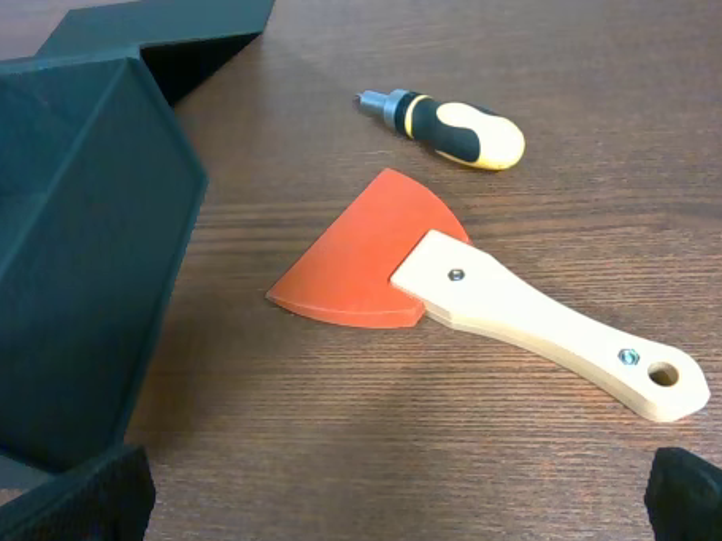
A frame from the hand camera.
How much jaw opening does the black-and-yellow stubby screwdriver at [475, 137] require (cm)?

Roughly 2.4 cm

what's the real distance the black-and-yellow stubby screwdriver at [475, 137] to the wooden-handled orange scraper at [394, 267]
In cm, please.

Roughly 8.1 cm

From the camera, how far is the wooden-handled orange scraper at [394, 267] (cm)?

Roughly 23.7 cm

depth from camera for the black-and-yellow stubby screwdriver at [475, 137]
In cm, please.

Roughly 26.0 cm

